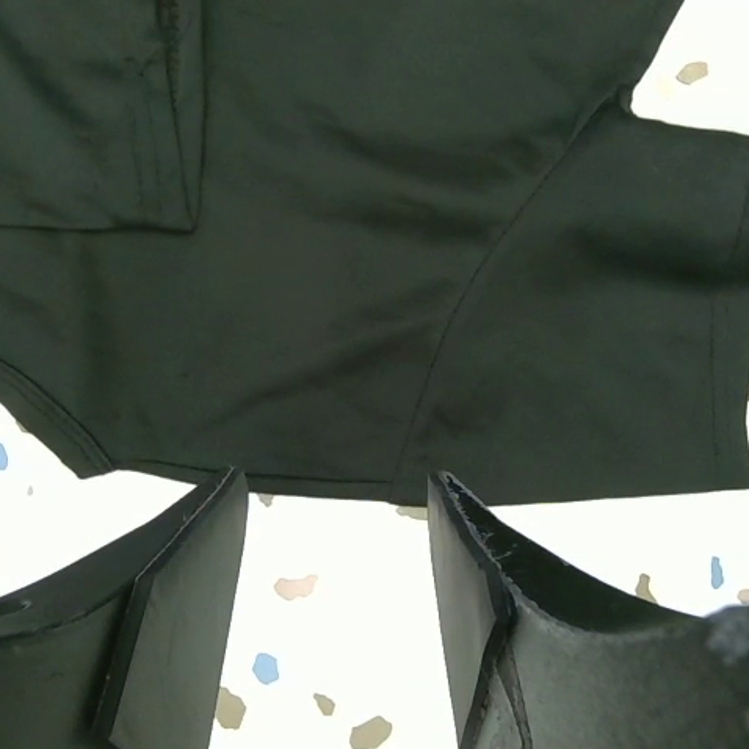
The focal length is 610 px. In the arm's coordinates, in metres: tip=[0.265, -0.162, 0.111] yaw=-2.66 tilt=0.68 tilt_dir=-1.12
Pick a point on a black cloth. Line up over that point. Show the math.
Black cloth: pixel (332, 249)
Going straight down, the gripper lands at: (339, 402)
Error right in the image ≈ -0.003 m
Error up in the image ≈ 0.060 m
Image right, in the arm's axes = (cos(yaw), sin(yaw)) = (cos(-2.66), sin(-2.66)) = (-0.886, -0.463)
Image up, in the arm's axes = (-sin(yaw), cos(yaw)) = (0.463, -0.886)
Move = error right × image right + error up × image up = -0.003 × (-0.886, -0.463) + 0.060 × (0.463, -0.886) = (0.030, -0.052) m
New position = tip + move = (0.265, -0.162) + (0.030, -0.052) = (0.295, -0.214) m
Length of the move = √(0.030² + (-0.052)²) = 0.060 m
Lined up before moving (within 0.02 m)? 0.060 ≥ 0.02, so no
